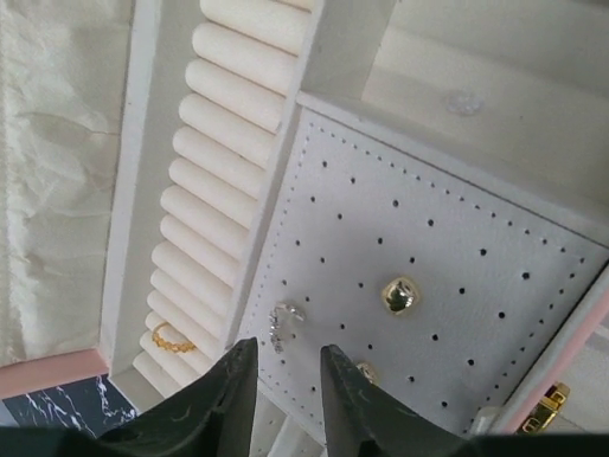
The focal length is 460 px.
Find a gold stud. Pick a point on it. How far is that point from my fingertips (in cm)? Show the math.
Where the fingertips would meet: pixel (287, 348), depth ≈ 14.9 cm
Gold stud: pixel (399, 295), depth ≈ 13.7 cm
Forward = object depth - fingertip depth = 13.7 - 14.9 = -1.2 cm
Right of the fingertips ≈ 3.3 cm
Down from the fingertips ≈ -1.7 cm
Total distance = √(forward² + right² + down²) = √((-1.2)² + 3.3² + (-1.7)²) = 3.9 cm
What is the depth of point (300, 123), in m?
0.148
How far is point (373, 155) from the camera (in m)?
0.134
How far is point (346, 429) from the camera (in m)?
0.081
